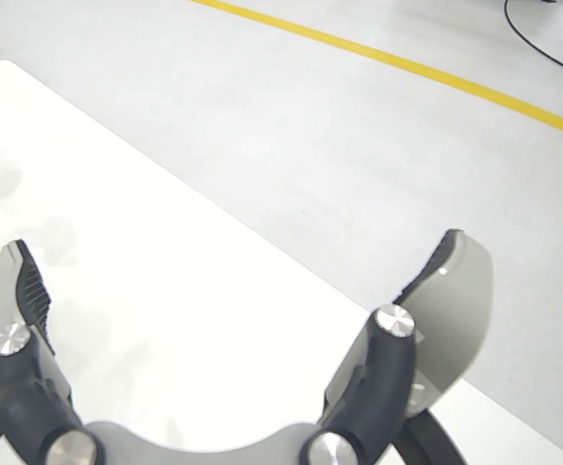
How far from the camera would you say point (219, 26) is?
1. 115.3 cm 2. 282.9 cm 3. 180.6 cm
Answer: 3
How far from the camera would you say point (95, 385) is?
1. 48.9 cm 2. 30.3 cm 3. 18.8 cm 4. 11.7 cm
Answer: 2
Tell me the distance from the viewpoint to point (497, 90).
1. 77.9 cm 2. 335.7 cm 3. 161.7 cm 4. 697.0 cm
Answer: 3
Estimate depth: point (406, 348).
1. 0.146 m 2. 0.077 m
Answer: 2
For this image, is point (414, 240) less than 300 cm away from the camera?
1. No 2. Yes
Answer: 2
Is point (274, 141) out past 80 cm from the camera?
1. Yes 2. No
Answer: 1
